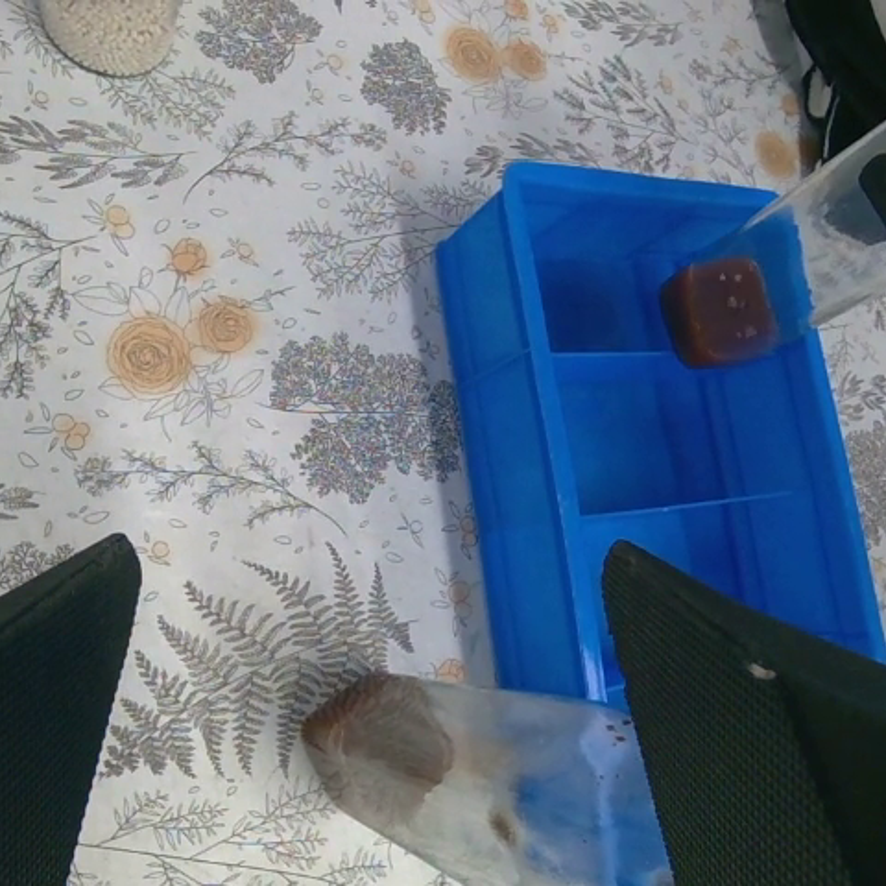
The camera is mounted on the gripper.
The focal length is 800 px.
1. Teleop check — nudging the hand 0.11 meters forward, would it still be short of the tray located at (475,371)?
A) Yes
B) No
A
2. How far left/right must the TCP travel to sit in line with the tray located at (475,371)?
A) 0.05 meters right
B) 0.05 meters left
A
